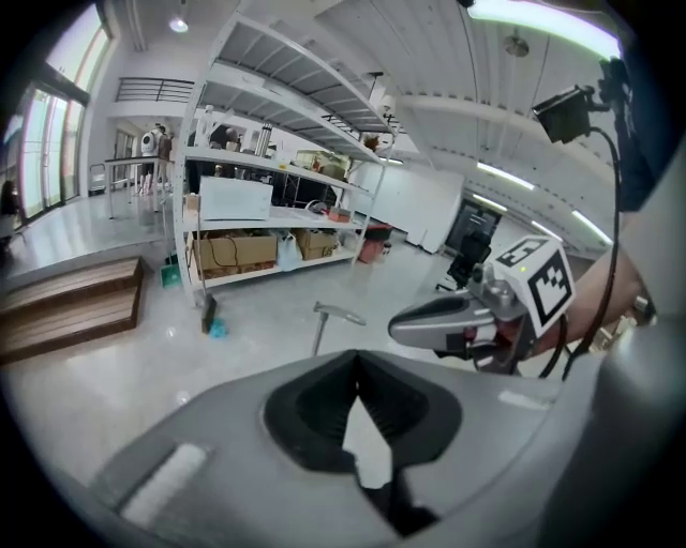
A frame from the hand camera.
Compare the depth of the spot at <457, 168> and the spot at <396, 294>; which is closer to the camera? Answer in JSON.
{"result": "spot at <396, 294>"}
The spot at <283, 298> is how far from the camera (cm)? Answer in JSON.
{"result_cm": 99}
The spot at <424, 177> and the spot at <402, 292>: which is further from the camera? Answer in JSON.
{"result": "spot at <424, 177>"}
Which is at less depth: the spot at <304, 330> or the spot at <421, 215>? Answer in JSON.
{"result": "spot at <304, 330>"}
The spot at <421, 215> to the spot at <424, 177>, how far (cm)? Answer in JSON.
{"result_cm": 124}
Tell me the distance between the spot at <402, 292> and the spot at <396, 294>. [cm] Answer in JSON.
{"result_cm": 12}
